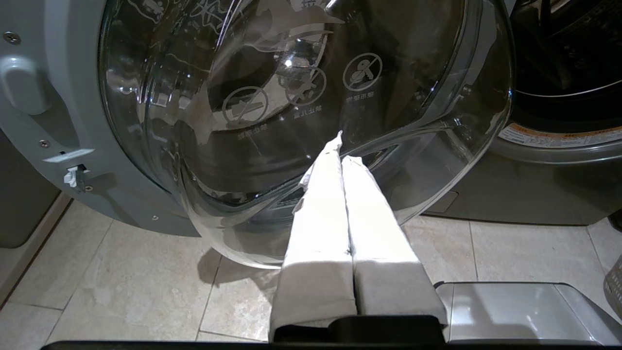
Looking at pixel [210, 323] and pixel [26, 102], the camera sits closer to pixel [26, 102].
